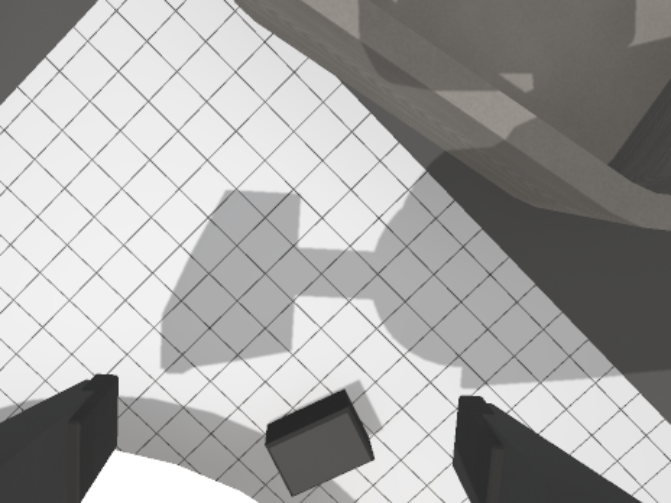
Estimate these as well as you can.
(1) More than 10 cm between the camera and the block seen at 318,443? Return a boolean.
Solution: True
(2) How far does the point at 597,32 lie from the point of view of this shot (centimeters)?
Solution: 16.1 cm.
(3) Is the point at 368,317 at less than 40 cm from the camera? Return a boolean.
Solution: True
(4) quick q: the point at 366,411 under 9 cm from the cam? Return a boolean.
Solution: False
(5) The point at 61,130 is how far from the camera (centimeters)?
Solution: 15.6 cm.
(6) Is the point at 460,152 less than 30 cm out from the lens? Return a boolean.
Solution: True
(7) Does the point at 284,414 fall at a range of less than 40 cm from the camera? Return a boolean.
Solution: True
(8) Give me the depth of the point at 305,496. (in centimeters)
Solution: 18.4 cm.
